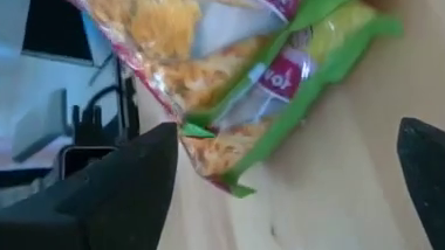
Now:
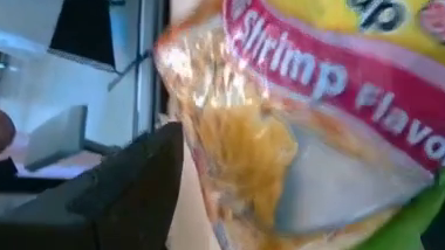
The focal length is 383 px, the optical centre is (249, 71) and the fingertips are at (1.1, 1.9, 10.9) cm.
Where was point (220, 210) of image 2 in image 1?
[152, 68]
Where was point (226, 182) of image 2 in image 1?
[154, 50]
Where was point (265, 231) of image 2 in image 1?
[184, 62]
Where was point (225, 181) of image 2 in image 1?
[153, 50]
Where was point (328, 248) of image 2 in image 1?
[223, 63]
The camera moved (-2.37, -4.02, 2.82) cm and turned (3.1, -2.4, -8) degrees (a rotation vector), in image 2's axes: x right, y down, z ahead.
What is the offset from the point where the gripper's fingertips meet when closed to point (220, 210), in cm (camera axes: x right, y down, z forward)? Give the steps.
In image 1: (152, 68)
Lens distortion: small
With the camera's turn undone = (152, 68) rotated by (-3.1, 2.4, 8) degrees = (169, 76)
Parallax in y = 76 - 210 = -134 px
Pixels from centre = 76 - 71 = 5 px
Depth = (focal length * move down - pixels from centre * move ahead) / parallax = (383 * (-4.02) - 5 * 2.82) / (-134) = (-1539.66 - 14.1) / (-134) = -1553.76 / (-134) = 11.6 cm
Right of the camera = (x - centre x) * depth / focal length = (220 - 249) * 11.6 / 383 = -0.9 cm
Down from the camera = (y - centre y) * depth / focal length = (210 - 71) * 11.6 / 383 = 4.2 cm
From the fingertips = (right, down, depth) - fingertips = (-0.9, 4.2, 11.6) - (1.1, 1.9, 10.9) = (-2.0, 2.3, 0.7) cm
Between the fingers? no
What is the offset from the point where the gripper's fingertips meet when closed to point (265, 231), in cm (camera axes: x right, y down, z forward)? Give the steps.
In image 1: (184, 62)
Lens distortion: small
With the camera's turn undone = (184, 62) rotated by (-3.1, 2.4, 8) degrees = (201, 75)
Parallax in y = 75 - 231 = -156 px
Pixels from centre = 75 - 71 = 4 px
Depth = (focal length * move down - pixels from centre * move ahead) / parallax = (383 * (-4.02) - 4 * 2.82) / (-156) = (-1539.66 - 11.28) / (-156) = -1550.94 / (-156) = 9.9 cm
Right of the camera = (x - centre x) * depth / focal length = (265 - 249) * 9.9 / 383 = 0.4 cm
Down from the camera = (y - centre y) * depth / focal length = (231 - 71) * 9.9 / 383 = 4.1 cm
From the fingertips = (right, down, depth) - fingertips = (0.4, 4.1, 9.9) - (1.1, 1.9, 10.9) = (-0.7, 2.2, -1.0) cm
Between the fingers? no
